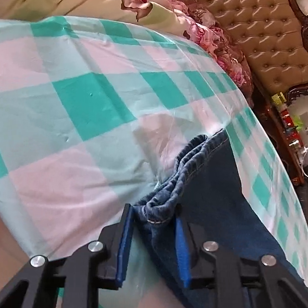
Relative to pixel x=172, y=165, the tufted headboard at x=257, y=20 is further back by 811 millimeters.
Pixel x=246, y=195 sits 269 millimeters from the camera.
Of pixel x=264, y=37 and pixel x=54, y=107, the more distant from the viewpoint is pixel x=264, y=37.
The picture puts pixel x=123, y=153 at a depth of 146 millimeters.
